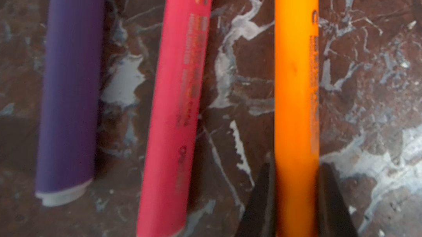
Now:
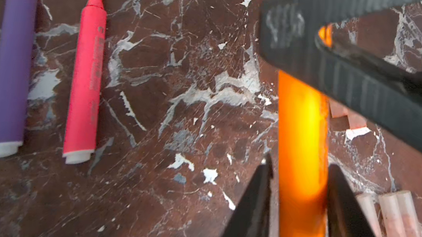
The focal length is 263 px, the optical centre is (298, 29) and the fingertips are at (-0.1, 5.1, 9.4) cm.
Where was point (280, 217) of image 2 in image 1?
out of view
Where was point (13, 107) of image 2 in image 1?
[72, 127]
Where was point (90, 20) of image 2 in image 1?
out of view
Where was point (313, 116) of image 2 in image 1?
out of view
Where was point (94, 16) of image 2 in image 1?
out of view
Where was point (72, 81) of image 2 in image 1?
[153, 102]
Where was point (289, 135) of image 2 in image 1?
out of view
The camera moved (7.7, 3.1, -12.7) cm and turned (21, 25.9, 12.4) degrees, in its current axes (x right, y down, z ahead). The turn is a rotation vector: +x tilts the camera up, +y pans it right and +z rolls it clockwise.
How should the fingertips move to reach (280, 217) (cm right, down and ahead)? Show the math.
In image 1: out of view, so can't triangulate
Depth by eye ≈ 8.7 cm
Right of the camera ≈ -0.6 cm
Down from the camera ≈ 5.8 cm
Offset = (right, down, depth) - fingertips = (-0.6, 5.8, 8.7) - (-0.1, 5.1, 9.4) = (-0.5, 0.7, -0.7) cm
Would the fingertips close on that exact spot? yes
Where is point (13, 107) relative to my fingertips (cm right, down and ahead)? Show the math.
In image 1: (72, 127)
Lens distortion: small
Without the rotation = (72, 127) rotated by (-21, -25.9, -12.4) degrees = (-530, 698)
Parallax in y = 698 - 107 = 591 px
Pixels from centre = 698 - 29 = 669 px
Depth = (focal length × move down - pixels from centre × move ahead) / parallax = (263 × 3.1 - 669 × (-12.7)) / 591 = (815.3 - (-8496.3)) / 591 = 9311.6 / 591 = 15.8 cm
Right of the camera ≈ -17.2 cm
Down from the camera ≈ 4.4 cm
Offset = (right, down, depth) - fingertips = (-17.2, 4.4, 15.8) - (-0.1, 5.1, 9.4) = (-17.1, -0.7, 6.4) cm
Would the fingertips close on that exact spot? no
